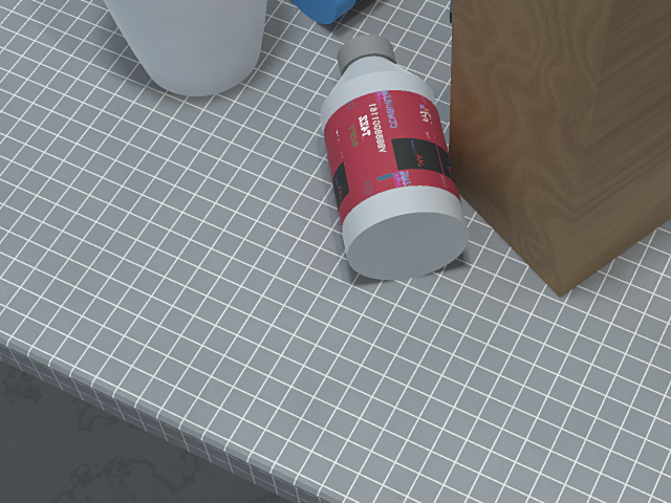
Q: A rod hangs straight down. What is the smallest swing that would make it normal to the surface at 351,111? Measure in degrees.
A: 31 degrees.
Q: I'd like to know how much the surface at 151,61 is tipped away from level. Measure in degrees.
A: 79 degrees.
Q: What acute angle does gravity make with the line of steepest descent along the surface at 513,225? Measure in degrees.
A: 0 degrees.
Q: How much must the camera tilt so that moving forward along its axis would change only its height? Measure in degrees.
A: 32 degrees.
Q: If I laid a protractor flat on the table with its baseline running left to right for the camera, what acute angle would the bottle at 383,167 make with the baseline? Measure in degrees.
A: 81 degrees.
